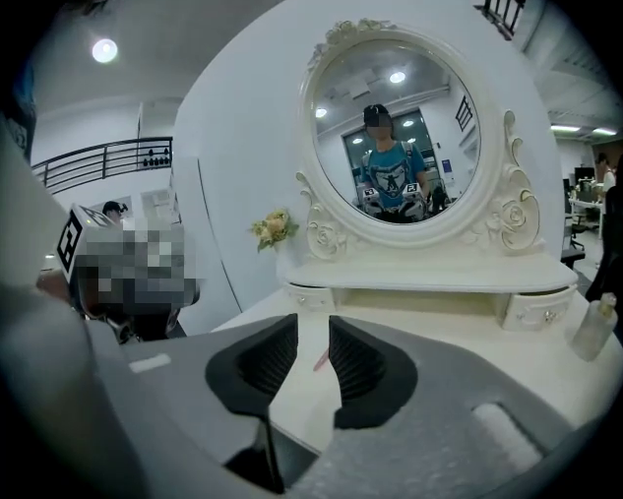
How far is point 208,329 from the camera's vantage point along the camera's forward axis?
117.8 cm

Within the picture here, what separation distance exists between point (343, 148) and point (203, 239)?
4.555 ft

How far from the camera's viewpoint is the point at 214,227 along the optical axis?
1213 millimetres

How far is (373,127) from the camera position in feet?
1.035

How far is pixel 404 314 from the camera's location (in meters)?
0.297

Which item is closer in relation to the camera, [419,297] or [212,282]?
[419,297]

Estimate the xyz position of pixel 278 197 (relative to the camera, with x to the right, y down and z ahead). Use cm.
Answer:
(-14.3, -22.3, 60.4)

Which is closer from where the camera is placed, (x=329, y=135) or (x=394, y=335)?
(x=394, y=335)

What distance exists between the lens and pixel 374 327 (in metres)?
0.084

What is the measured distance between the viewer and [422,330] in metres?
0.238

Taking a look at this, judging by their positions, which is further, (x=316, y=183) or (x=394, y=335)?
(x=316, y=183)

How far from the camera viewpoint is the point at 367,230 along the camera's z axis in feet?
1.240

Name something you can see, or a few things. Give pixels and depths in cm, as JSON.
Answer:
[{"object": "pink stick", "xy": [321, 360], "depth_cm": 24.2}]

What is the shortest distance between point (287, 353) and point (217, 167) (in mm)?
1241

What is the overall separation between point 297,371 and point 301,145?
58.5cm

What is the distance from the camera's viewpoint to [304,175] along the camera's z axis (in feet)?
1.441

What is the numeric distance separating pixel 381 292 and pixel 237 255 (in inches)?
39.79

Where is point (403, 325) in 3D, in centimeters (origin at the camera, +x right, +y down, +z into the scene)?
(19.5, 16.4, 27.0)
